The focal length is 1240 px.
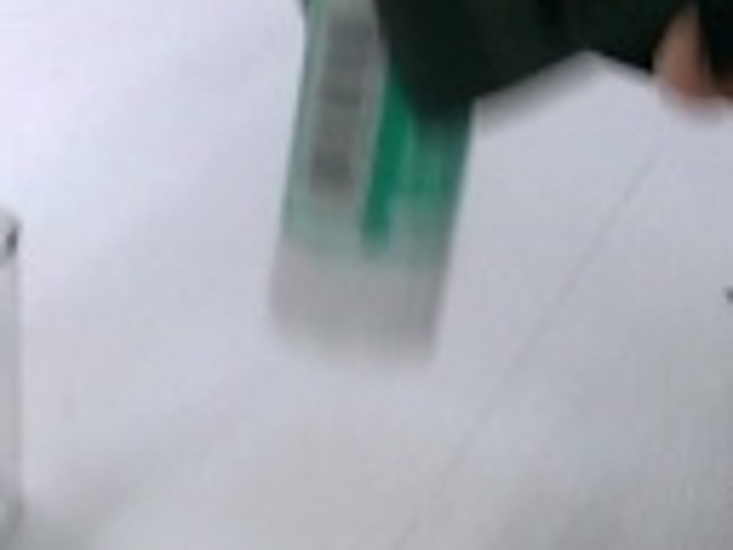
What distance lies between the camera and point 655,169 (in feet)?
1.593

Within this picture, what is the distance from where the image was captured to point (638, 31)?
16.8 cm

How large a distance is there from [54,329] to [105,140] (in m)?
0.106

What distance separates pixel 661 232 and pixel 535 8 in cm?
30.2

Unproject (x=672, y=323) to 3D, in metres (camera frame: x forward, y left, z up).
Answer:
(0.411, -0.097, -0.017)

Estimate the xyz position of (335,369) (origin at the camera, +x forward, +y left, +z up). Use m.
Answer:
(0.365, 0.010, -0.028)

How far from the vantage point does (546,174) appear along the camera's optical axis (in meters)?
0.472

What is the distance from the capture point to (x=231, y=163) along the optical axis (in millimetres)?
446

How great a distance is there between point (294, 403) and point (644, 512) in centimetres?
10.0

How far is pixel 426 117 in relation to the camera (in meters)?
0.168

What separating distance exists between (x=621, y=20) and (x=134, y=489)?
19.6cm

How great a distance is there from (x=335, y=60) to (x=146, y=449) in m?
0.177

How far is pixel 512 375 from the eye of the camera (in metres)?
0.377

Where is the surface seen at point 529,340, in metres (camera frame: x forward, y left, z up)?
(0.392, -0.049, -0.021)

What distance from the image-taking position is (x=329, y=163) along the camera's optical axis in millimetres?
180

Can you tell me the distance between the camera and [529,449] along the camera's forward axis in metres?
0.353

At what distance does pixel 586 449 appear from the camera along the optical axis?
357 mm
